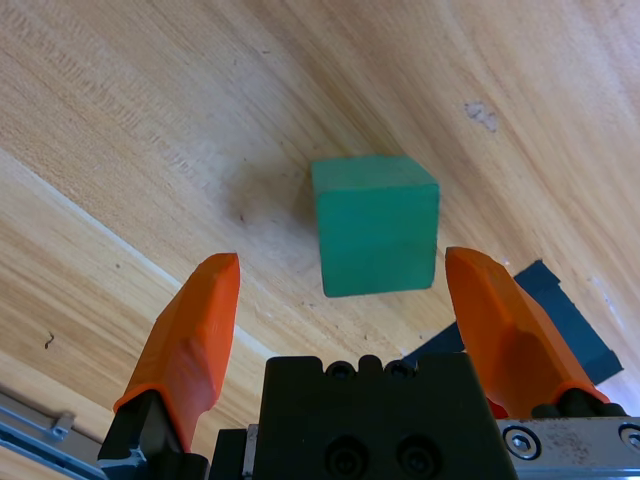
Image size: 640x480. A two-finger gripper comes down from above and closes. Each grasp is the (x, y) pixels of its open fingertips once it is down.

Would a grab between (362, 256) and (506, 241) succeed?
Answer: No

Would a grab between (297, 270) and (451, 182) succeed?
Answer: Yes

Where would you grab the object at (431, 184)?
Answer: [[286, 217], [440, 206]]

